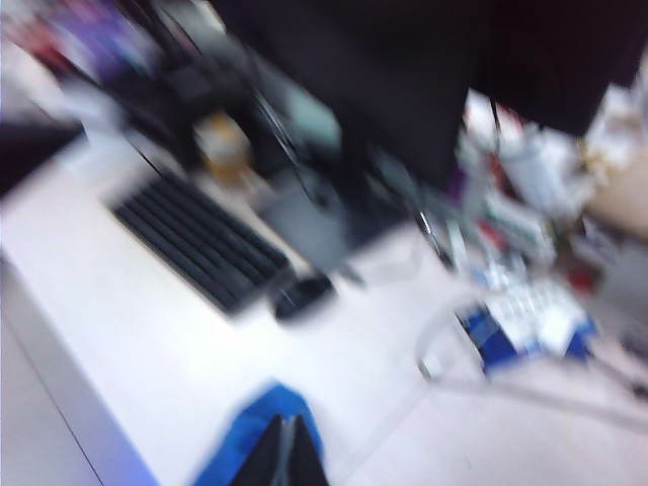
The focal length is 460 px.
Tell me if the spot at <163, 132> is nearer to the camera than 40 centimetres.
No.
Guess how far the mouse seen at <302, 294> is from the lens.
The picture puts the mouse seen at <302, 294> at a depth of 71.7 centimetres.
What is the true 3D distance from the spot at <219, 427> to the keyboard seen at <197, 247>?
distance from the spot at <219, 427> to the keyboard seen at <197, 247> is roughly 30.0 centimetres
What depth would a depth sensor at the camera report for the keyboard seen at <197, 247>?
In camera coordinates, the keyboard seen at <197, 247> has a depth of 77.9 centimetres.
